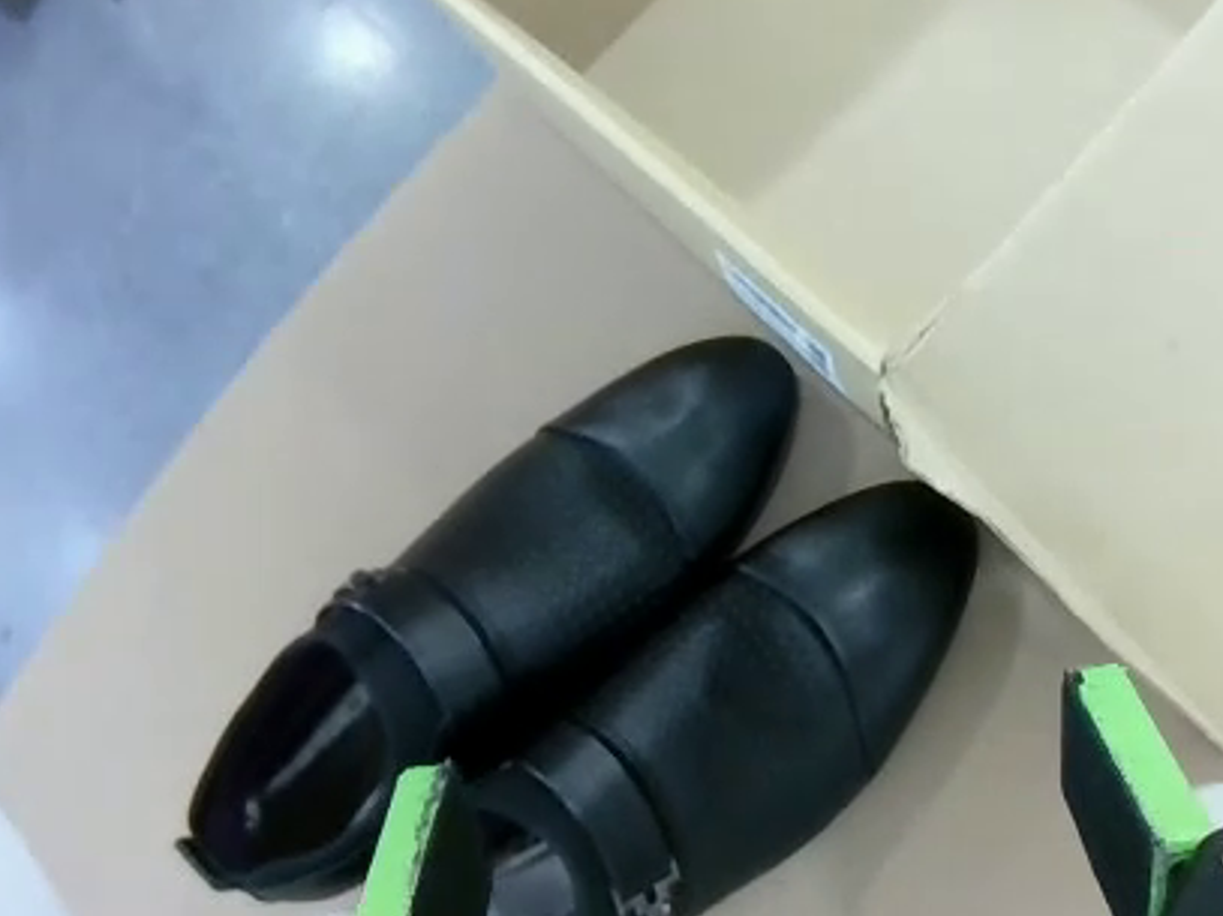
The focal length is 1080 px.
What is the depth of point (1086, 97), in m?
0.396
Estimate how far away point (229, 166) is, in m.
1.551
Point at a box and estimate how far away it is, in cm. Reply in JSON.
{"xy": [1122, 46], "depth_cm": 39.6}
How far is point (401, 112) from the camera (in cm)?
148.9
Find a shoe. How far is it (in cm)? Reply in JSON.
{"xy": [449, 653], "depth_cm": 33.2}
